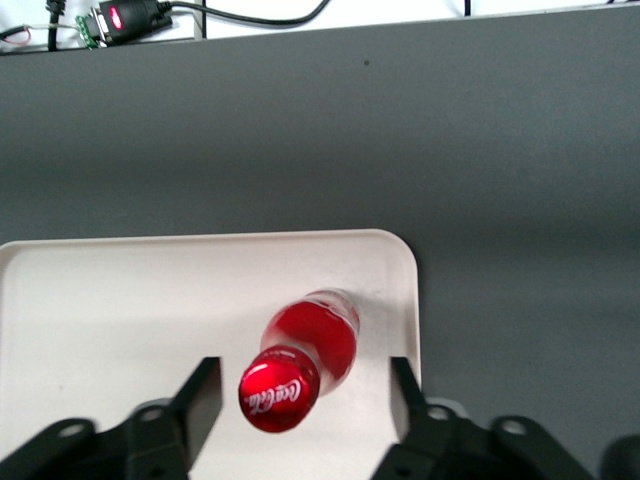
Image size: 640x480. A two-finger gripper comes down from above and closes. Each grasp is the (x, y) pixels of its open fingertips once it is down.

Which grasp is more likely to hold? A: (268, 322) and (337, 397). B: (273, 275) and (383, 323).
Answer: A

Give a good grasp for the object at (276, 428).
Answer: [[244, 329], [349, 388]]

